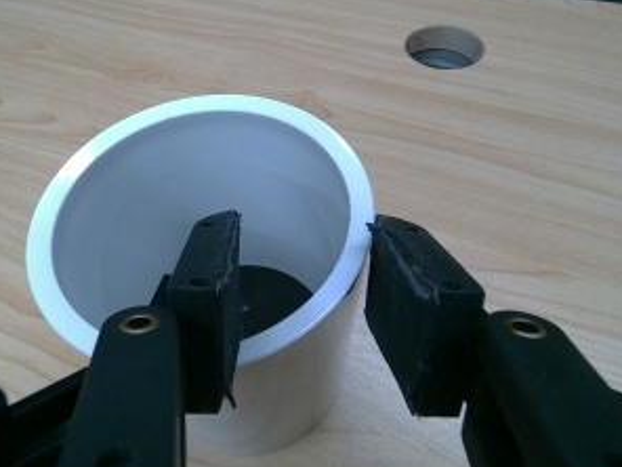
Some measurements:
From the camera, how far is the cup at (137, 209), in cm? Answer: around 14.8 cm
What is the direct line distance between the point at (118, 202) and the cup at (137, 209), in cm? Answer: around 0.9 cm
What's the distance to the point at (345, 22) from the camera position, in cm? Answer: around 33.1 cm
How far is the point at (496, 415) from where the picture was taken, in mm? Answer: around 71 mm
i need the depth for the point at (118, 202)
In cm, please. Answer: around 13.9 cm
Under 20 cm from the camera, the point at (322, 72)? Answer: no
